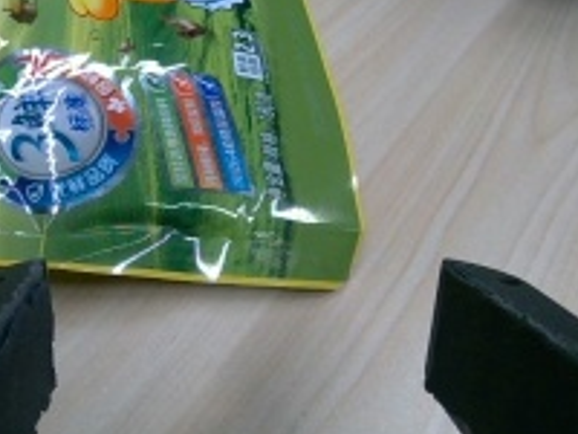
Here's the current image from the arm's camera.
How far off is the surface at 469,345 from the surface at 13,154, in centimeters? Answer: approximately 10.3 cm
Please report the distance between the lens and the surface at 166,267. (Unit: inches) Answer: approximately 5.6 in
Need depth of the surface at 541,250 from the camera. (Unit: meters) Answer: approximately 0.198 m
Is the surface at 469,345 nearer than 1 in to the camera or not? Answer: no
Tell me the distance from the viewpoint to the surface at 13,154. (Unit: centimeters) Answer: approximately 13.6 cm
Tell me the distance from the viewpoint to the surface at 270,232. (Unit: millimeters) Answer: approximately 152 mm
